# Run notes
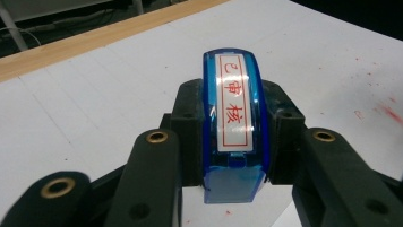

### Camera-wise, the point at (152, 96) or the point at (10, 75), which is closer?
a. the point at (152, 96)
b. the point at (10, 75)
a

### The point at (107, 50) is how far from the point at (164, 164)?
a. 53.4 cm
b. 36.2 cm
b

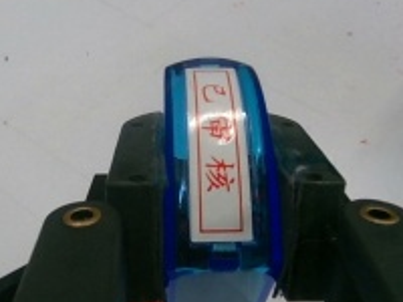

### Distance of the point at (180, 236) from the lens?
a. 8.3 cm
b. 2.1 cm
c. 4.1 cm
a

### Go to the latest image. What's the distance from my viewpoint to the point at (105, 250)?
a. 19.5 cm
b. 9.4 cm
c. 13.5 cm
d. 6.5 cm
d

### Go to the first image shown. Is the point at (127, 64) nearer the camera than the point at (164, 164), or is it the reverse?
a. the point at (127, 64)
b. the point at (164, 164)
b

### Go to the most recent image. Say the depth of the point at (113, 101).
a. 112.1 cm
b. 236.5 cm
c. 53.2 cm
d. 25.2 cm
d

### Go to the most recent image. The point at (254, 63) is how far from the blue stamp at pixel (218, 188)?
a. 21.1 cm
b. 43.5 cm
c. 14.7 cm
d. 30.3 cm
a

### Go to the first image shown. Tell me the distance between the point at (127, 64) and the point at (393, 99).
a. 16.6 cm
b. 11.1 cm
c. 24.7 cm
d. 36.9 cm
d

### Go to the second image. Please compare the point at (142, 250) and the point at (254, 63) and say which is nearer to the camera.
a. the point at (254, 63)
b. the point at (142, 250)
b

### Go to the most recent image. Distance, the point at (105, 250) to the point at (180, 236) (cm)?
2.0 cm.

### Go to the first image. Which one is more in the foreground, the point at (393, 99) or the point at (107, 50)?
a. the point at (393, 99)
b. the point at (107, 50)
a

